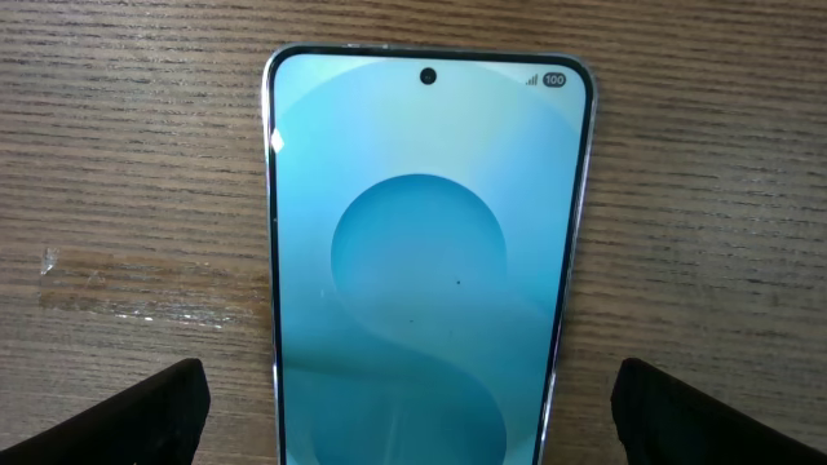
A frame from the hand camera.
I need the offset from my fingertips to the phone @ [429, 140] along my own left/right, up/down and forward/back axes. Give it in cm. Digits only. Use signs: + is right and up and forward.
0.4, 4.8, 2.8
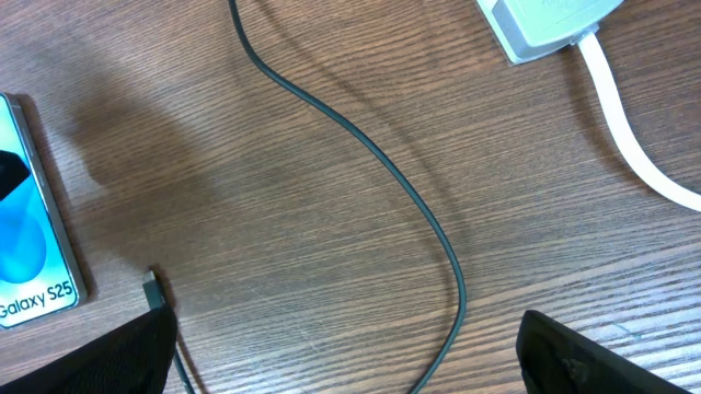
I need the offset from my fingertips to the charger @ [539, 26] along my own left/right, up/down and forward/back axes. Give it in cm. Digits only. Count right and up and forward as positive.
9.0, 7.5, 11.2
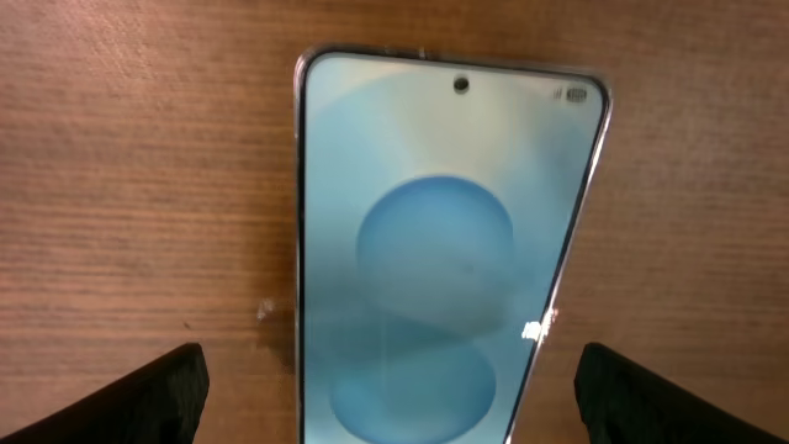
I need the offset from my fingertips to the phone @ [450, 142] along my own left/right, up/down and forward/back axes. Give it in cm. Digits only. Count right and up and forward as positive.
1.4, 4.7, 2.5
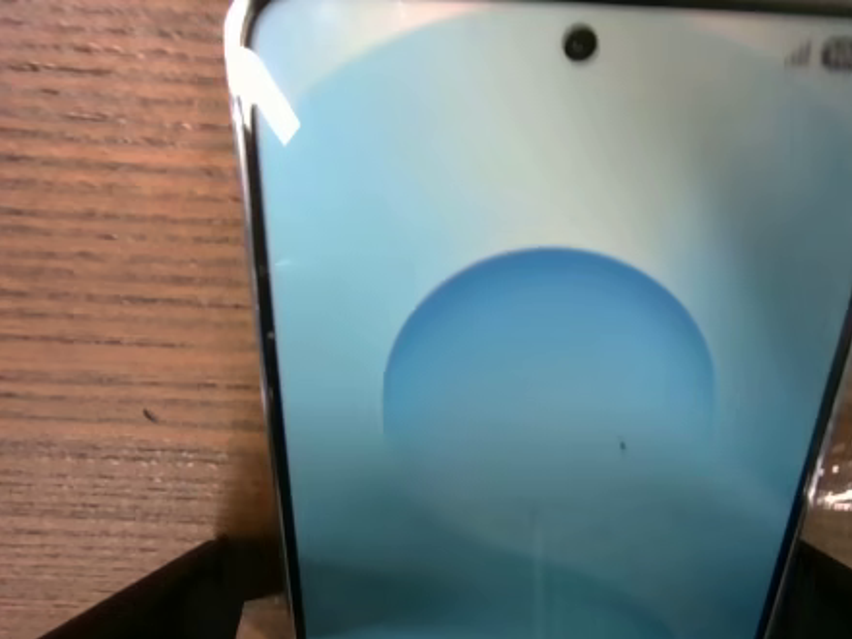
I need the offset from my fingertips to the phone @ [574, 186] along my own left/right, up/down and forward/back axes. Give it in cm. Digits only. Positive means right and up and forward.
0.8, 5.8, -0.2
